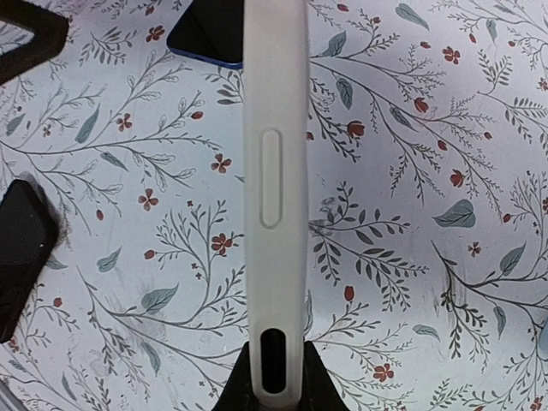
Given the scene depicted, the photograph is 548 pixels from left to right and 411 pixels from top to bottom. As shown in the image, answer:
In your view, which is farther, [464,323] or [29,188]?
[29,188]

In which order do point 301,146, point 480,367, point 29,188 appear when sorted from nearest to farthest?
point 301,146
point 480,367
point 29,188

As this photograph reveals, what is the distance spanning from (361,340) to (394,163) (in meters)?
0.11

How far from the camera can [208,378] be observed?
0.547 ft

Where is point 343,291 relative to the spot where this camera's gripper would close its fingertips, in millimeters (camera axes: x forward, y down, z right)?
(75, 0, 40)

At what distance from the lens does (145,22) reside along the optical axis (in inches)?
7.76

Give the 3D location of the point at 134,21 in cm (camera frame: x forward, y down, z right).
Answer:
(19.8, -15.7, -12.1)

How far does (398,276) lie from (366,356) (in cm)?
5.5

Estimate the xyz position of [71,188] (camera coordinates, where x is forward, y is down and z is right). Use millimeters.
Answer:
(186, -12, -156)

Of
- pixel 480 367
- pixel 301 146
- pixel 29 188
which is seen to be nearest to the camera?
pixel 301 146

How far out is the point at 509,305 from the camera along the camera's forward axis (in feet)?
0.52

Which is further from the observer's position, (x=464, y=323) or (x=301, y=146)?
(x=464, y=323)

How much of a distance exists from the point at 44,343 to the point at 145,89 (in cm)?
22.7

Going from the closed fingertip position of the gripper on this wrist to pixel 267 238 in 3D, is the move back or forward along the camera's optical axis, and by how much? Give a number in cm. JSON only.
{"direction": "back", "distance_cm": 3.8}

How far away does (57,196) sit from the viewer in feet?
0.61

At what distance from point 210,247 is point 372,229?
0.10m

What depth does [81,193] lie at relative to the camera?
185mm

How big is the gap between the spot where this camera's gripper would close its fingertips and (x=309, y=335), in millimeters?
81

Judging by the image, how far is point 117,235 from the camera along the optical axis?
180mm

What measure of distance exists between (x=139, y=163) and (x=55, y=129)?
0.329 feet

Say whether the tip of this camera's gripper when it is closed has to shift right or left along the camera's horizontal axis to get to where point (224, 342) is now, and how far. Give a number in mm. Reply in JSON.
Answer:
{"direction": "left", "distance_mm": 33}

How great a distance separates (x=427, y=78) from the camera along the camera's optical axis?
178 mm

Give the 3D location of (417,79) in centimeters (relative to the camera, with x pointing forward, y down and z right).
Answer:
(17.8, -8.9, 10.1)

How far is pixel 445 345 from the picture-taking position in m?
0.16

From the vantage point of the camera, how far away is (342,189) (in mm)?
174

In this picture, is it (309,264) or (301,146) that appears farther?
(309,264)

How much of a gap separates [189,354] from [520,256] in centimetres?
24.5
